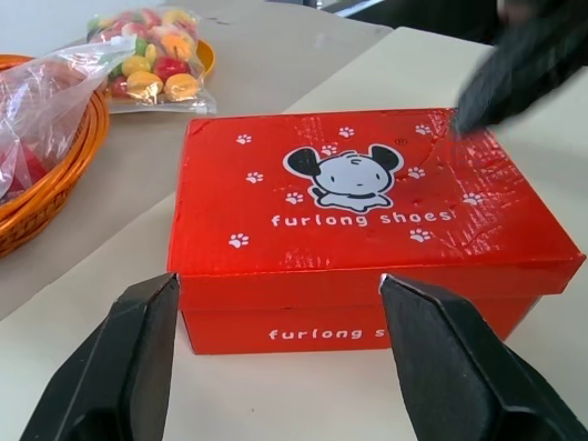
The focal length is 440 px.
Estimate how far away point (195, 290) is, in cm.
20.3
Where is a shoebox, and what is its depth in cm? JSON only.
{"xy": [301, 208], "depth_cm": 21.9}
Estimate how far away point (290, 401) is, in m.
0.24
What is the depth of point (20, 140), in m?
0.31
